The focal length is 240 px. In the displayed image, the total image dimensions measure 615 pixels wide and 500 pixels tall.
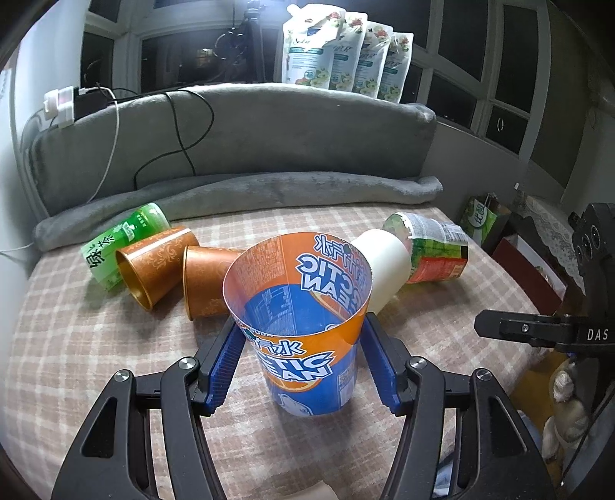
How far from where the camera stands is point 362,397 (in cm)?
16.7

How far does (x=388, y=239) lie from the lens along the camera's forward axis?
0.222m

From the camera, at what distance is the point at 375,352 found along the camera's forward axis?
0.091m

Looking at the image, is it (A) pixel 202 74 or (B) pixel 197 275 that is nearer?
(B) pixel 197 275

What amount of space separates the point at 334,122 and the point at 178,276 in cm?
33.1

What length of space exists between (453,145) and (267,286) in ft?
1.924

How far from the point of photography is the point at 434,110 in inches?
45.37

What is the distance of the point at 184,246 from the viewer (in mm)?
221

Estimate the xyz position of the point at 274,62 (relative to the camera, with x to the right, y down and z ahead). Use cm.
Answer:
(-7.4, -49.4, 45.4)

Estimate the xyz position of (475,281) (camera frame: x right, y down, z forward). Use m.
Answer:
(0.261, 0.039, 0.288)

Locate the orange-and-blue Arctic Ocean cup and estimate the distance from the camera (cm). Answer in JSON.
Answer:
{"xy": [304, 327], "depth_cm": 15.3}

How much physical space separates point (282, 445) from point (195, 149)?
1.236 feet

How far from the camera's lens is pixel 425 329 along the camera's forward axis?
8.74 inches

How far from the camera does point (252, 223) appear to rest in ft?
1.113

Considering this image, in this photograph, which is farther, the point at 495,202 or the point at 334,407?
the point at 495,202

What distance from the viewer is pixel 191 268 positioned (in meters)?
0.175

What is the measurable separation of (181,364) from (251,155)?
0.341 meters

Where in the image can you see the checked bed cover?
(77, 345)

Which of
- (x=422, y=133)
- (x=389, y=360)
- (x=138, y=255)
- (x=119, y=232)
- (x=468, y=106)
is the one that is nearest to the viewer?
(x=389, y=360)
